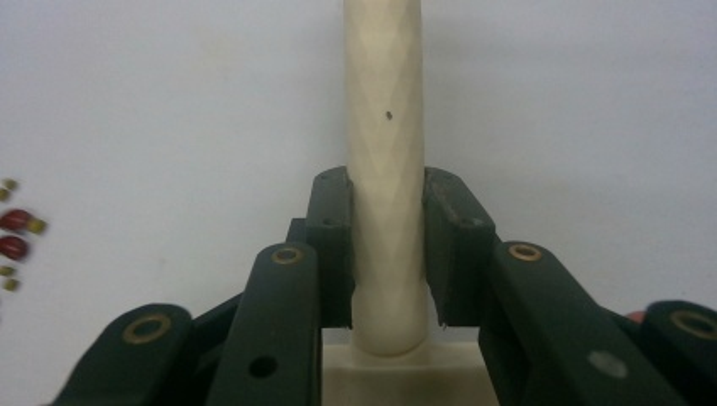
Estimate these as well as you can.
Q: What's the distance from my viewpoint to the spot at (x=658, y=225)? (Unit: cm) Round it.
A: approx. 11 cm
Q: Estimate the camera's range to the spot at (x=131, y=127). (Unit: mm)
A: approx. 159 mm
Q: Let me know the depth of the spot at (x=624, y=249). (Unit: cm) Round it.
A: approx. 11 cm
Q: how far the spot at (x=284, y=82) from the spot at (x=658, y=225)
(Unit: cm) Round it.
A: approx. 14 cm
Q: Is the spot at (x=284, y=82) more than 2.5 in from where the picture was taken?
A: yes
